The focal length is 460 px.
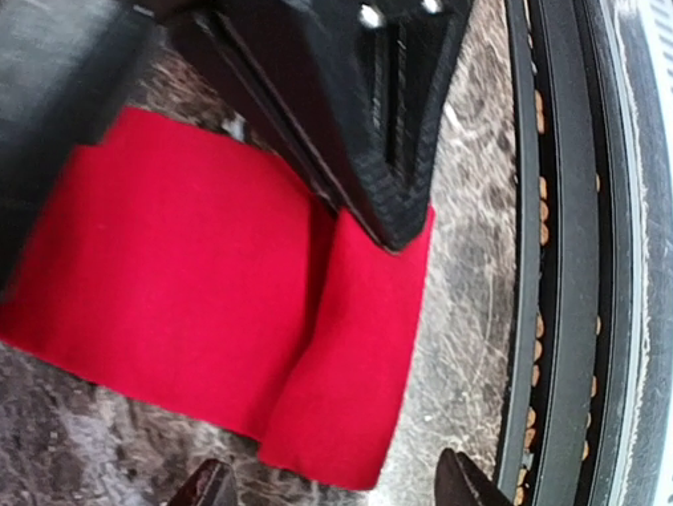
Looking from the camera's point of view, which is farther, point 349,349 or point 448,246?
point 448,246

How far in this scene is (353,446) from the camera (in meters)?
0.104

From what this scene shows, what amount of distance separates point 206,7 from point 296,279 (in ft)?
0.249

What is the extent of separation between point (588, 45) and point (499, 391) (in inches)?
6.15

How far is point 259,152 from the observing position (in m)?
0.130

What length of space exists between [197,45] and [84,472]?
0.401 ft

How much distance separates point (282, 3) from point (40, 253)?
0.331ft

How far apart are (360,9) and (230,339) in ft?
0.294

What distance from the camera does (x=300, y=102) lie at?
0.083m

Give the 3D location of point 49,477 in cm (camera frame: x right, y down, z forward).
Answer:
(-8.7, 7.0, 10.9)

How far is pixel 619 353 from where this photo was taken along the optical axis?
15.3 cm

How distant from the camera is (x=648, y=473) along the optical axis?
0.147 m

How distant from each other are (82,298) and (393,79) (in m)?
0.104

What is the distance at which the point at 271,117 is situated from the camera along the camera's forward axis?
9.6 centimetres

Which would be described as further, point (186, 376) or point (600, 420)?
point (600, 420)

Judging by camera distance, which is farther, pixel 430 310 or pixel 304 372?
pixel 430 310

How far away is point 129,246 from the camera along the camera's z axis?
0.120 m

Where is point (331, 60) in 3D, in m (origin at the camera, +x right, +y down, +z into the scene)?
(-0.001, -0.034, 0.076)

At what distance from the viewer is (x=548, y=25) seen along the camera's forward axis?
0.168 meters

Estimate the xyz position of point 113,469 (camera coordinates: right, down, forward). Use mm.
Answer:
(-66, 65, 114)

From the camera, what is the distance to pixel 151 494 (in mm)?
116
